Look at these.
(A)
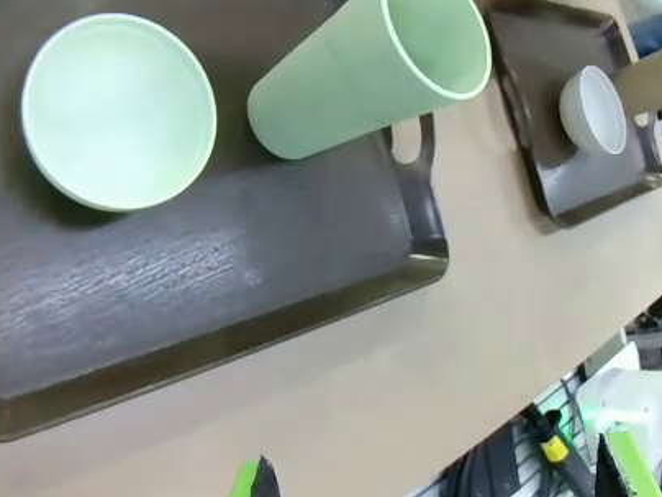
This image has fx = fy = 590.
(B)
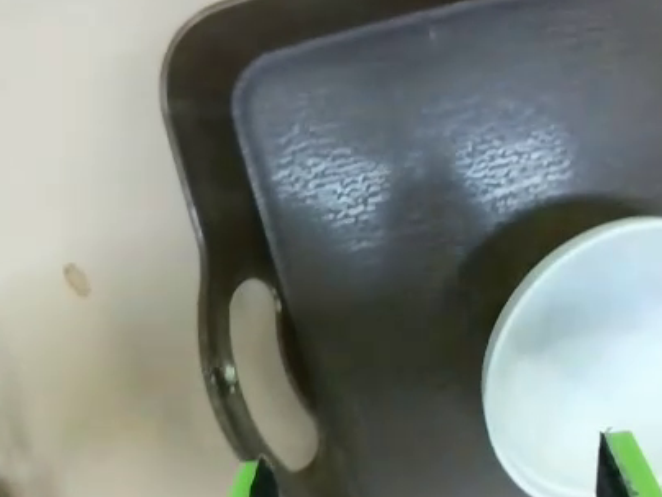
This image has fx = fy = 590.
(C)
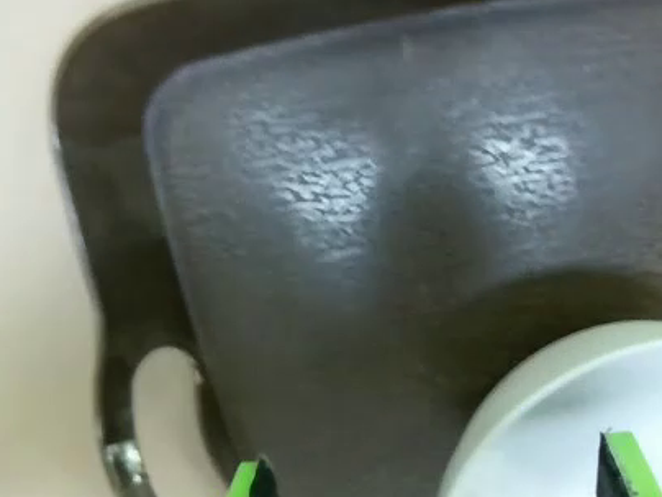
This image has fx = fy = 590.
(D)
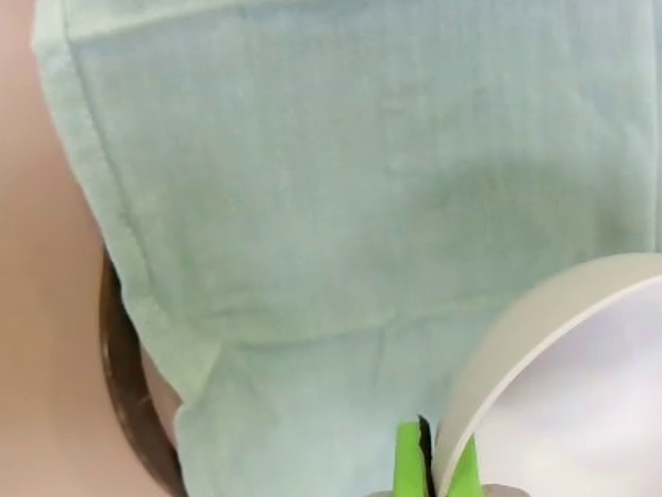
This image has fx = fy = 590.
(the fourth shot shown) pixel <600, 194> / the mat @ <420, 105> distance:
7.3cm
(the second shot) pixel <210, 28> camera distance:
20.0cm
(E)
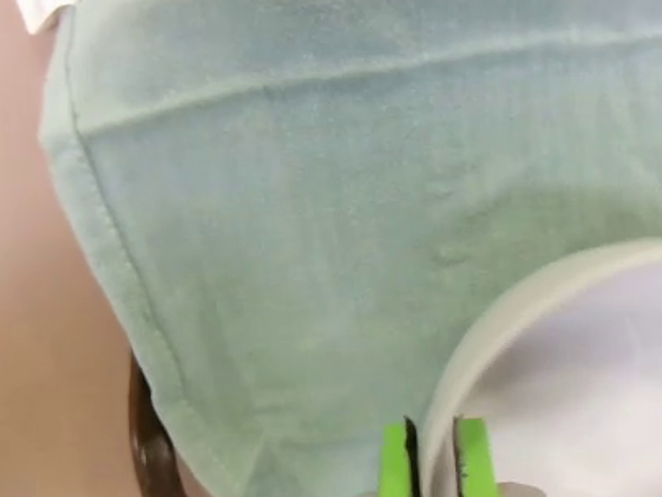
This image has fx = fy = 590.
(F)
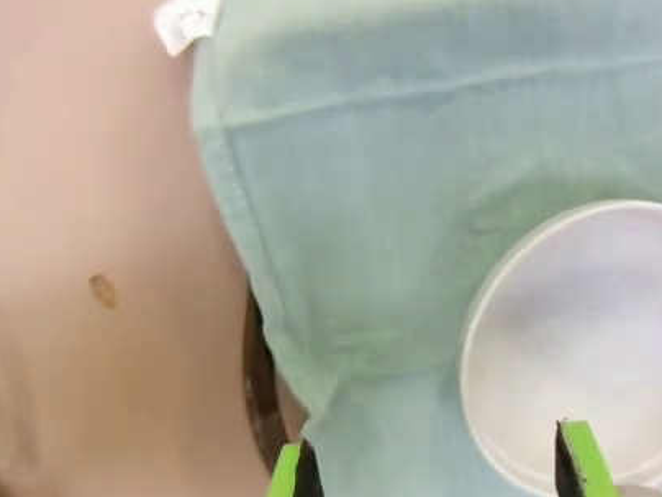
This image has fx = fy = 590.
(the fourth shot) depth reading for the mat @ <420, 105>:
17.6cm
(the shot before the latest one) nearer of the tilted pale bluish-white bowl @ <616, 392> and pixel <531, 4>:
Pixel <531, 4>
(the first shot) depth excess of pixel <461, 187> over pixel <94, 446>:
23.7cm
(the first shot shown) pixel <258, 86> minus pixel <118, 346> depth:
7.1cm
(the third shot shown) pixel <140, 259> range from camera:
17.4cm
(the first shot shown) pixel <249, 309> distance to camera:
39.5cm
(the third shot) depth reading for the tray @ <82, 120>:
15.6cm
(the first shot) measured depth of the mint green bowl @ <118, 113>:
34.8cm
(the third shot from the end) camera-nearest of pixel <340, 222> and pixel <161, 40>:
Pixel <161, 40>
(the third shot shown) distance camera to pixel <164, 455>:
20.8cm
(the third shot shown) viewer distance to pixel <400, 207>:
17.2cm
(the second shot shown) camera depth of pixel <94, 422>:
26.7cm
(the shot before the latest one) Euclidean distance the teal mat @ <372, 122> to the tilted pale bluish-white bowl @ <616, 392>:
10.8cm
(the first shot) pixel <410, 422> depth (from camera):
46.8cm
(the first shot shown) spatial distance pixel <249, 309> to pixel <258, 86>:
15.5cm
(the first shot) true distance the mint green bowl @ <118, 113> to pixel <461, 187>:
33.2cm
